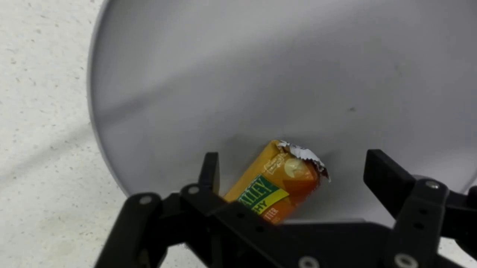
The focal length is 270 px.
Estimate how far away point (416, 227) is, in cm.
8.3
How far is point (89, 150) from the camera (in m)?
0.213
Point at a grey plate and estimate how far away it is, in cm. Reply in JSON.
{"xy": [340, 76], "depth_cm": 17.3}
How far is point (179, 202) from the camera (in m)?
0.115
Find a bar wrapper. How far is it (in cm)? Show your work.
Pixel: (287, 171)
Opposite edges: (253, 162), (300, 202)
Size in pixels = √((300 − 253)² + (202 − 162)²) = 62 px
Physical size ≈ 4.1 cm
Depth = focal length × physical size / size in pixels = 270 × 4.1 / 62 = 17.9 cm
